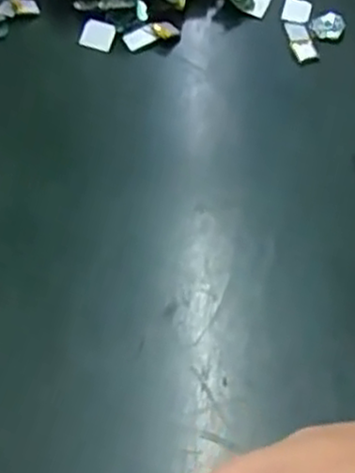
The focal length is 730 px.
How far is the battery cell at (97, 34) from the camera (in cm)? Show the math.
Edge pixels: (81, 30), (114, 40)
Physical size ≈ 2.3 cm
Apparent size = √((114 − 81)² + (40 − 30)²) = 34 px
Depth = focal length × physical size ÷ apparent size = 730 × 2.3 ÷ 34 = 49.4 cm
